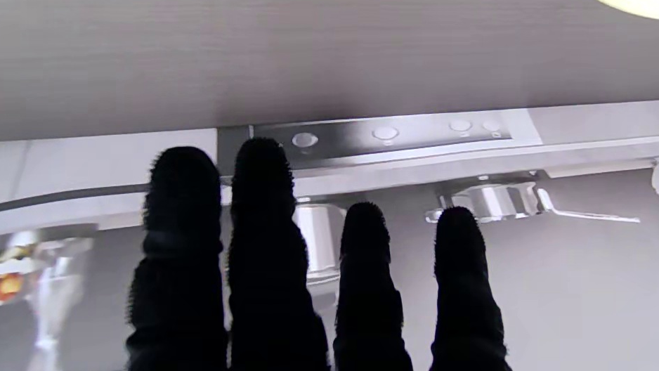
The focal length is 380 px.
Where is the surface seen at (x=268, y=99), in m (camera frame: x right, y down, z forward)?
(-0.062, -0.090, 0.396)

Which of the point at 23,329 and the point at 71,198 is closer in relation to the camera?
the point at 23,329

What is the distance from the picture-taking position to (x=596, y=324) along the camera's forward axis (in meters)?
0.398

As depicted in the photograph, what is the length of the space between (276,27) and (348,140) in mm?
208

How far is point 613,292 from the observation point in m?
0.412

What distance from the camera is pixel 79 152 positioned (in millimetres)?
436

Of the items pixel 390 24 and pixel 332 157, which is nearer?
pixel 390 24

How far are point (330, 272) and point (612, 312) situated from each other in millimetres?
303

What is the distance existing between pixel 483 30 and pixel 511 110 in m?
0.224

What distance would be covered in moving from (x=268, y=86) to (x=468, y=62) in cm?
19.7

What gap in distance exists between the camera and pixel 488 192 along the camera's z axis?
17.67 inches

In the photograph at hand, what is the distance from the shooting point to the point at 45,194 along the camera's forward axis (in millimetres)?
422

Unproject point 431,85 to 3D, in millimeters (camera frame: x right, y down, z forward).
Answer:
(111, -108, 404)

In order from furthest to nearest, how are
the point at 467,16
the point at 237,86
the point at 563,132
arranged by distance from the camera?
the point at 563,132
the point at 237,86
the point at 467,16

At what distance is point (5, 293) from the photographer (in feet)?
1.269

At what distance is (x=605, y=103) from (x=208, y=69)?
0.527 m

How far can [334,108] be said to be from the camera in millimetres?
436

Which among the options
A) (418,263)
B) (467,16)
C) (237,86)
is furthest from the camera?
(418,263)

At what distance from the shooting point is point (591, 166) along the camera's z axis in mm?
475

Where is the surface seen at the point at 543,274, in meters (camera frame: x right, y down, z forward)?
(0.234, 0.097, 0.416)

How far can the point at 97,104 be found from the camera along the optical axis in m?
0.364

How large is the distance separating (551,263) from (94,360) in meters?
0.469

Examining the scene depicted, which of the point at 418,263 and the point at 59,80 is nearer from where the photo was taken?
the point at 59,80
